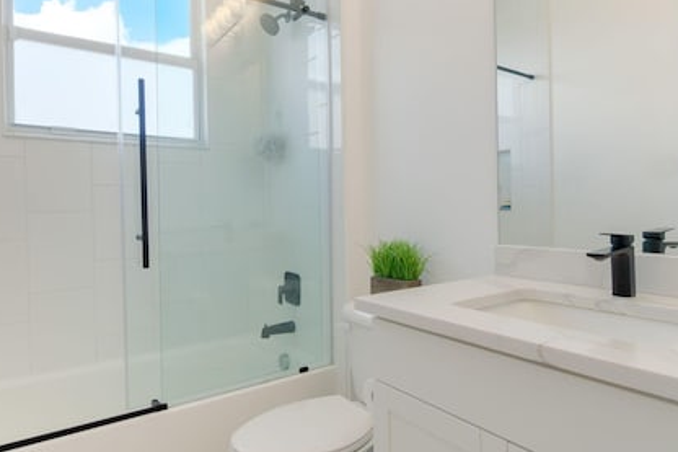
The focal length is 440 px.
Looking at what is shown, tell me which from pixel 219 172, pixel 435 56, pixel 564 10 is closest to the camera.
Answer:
pixel 564 10

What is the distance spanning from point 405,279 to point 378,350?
0.59 m

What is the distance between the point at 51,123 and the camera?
2150 millimetres

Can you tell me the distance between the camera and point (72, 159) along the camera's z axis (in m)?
2.19

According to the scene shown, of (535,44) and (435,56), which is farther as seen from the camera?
(435,56)

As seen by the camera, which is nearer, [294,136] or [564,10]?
[564,10]

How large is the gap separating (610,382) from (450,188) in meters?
1.04

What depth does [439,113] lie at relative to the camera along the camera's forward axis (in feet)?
5.29

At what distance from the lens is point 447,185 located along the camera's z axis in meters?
1.60

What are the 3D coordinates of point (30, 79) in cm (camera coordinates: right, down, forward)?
(-145, -69, 211)

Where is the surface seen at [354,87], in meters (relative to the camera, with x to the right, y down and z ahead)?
(0.07, -0.61, 1.92)

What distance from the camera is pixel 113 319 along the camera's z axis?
2.32 metres

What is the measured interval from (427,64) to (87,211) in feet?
5.82

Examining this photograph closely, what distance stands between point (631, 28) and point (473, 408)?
1.03 metres

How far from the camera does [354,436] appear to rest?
129 centimetres

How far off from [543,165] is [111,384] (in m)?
2.19

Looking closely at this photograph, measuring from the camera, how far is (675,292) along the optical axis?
3.29 feet

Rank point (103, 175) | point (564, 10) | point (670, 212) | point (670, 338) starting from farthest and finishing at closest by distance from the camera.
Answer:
1. point (103, 175)
2. point (564, 10)
3. point (670, 212)
4. point (670, 338)

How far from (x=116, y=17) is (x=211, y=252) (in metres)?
1.00

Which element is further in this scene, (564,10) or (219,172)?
(219,172)

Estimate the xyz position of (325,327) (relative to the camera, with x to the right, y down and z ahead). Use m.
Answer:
(-0.06, 0.47, 2.07)

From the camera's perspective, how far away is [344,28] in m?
1.90

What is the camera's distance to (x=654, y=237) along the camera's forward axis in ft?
3.39
